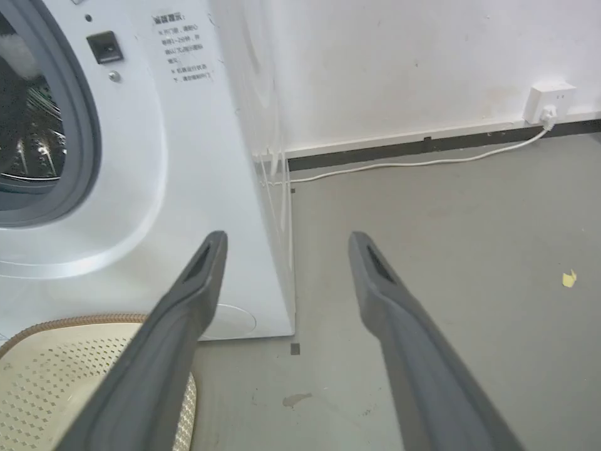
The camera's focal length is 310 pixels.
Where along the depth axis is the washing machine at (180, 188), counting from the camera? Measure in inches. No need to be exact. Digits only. 13
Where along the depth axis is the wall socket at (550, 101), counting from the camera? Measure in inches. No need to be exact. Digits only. 35
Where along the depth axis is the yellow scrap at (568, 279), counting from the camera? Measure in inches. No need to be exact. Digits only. 24
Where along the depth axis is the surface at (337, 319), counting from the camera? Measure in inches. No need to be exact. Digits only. 24
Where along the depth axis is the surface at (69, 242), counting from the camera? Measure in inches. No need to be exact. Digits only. 16
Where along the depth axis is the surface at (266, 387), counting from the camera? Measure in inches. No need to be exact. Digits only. 20
